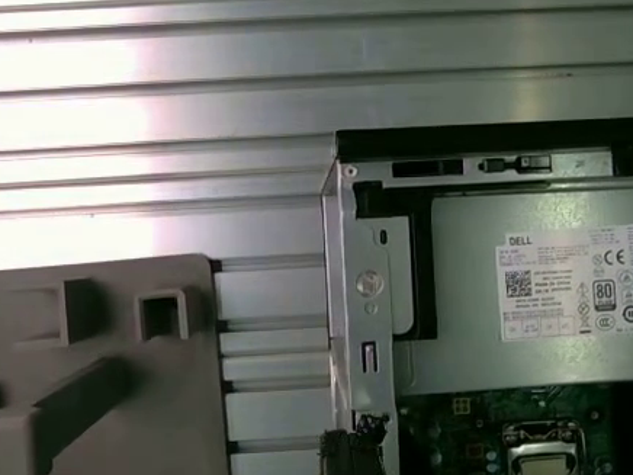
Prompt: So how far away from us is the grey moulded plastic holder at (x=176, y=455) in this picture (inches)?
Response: The depth is 14.6 in.

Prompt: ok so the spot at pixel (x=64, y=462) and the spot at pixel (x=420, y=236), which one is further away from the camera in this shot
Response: The spot at pixel (x=64, y=462) is further away.

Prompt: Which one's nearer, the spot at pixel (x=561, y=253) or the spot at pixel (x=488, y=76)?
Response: The spot at pixel (x=561, y=253), I think.

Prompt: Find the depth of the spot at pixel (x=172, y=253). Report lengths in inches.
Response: Around 14.9 in.

